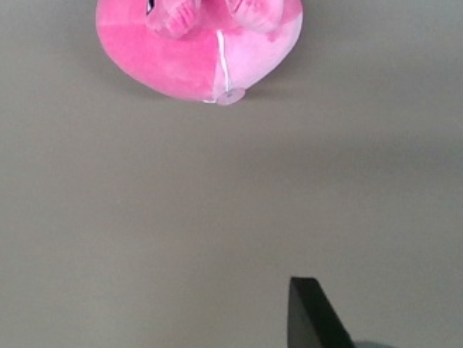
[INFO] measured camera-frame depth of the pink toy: 0.42 m
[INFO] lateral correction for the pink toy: Right by 0.04 m
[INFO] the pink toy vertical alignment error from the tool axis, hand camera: Up by 0.11 m
